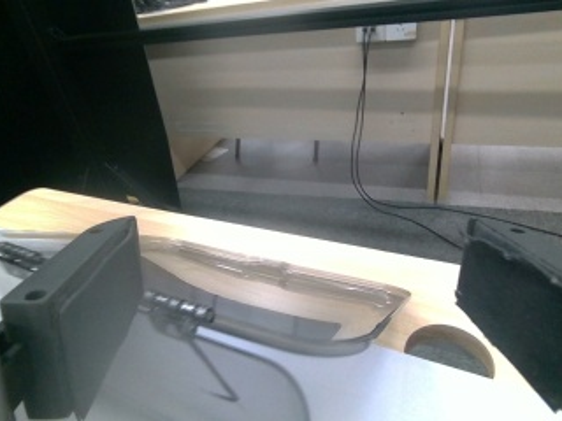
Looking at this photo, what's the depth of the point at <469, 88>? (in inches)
45.3 in
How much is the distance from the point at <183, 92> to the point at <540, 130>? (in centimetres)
123.8 cm
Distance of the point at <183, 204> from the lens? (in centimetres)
171.7 cm
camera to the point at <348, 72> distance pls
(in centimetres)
122.7 cm
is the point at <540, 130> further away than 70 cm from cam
yes
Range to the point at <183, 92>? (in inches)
59.7 in
